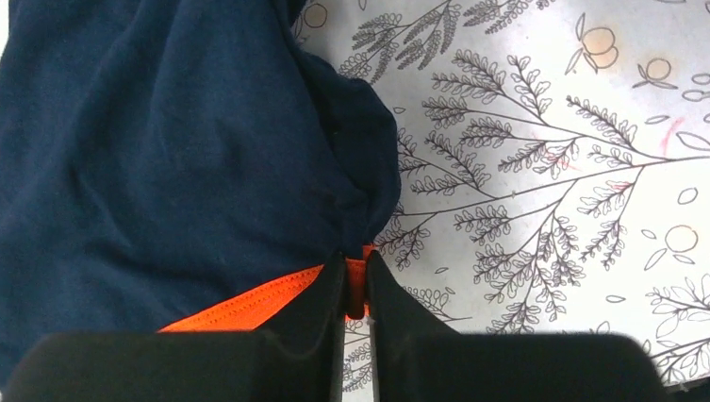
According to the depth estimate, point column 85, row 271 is 0.16 metres from the camera.
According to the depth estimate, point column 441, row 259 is 0.15 metres from the camera.
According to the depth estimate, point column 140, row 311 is 0.16 metres from the camera.
